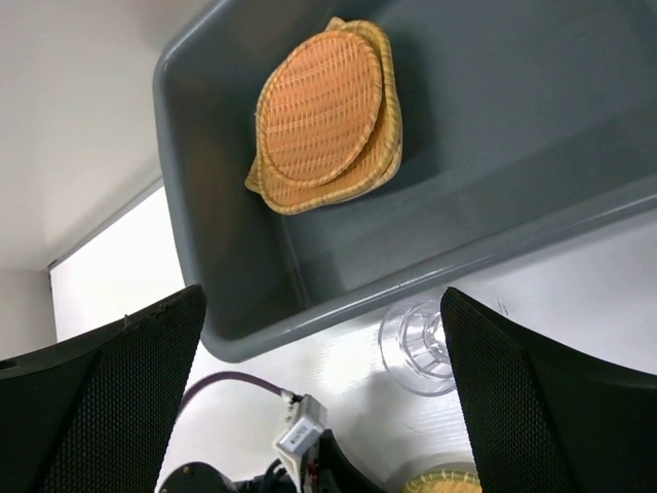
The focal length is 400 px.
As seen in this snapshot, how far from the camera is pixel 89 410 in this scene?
0.268 feet

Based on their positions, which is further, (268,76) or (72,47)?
(268,76)

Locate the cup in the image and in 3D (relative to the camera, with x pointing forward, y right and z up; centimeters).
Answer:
[417,348], at (42.9, 8.5, -11.2)

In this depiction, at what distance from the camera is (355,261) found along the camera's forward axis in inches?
18.64

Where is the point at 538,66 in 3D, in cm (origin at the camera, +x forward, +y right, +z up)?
(38.7, 19.5, 17.2)

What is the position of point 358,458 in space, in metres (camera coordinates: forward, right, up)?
(0.453, 0.024, -0.243)

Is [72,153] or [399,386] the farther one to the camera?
[72,153]

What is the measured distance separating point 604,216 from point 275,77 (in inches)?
15.70

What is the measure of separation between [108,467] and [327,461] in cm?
36.9

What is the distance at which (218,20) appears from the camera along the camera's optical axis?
0.438 metres

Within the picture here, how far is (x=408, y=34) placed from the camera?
18.25 inches

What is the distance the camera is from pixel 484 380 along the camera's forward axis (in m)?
0.105

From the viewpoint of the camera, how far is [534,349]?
0.088 meters

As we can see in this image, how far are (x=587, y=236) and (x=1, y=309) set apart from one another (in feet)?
3.499

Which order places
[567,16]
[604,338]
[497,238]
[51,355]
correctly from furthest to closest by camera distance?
[567,16]
[604,338]
[497,238]
[51,355]

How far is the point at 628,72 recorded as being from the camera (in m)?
0.347

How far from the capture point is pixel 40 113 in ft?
1.646

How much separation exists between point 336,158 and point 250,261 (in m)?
0.157
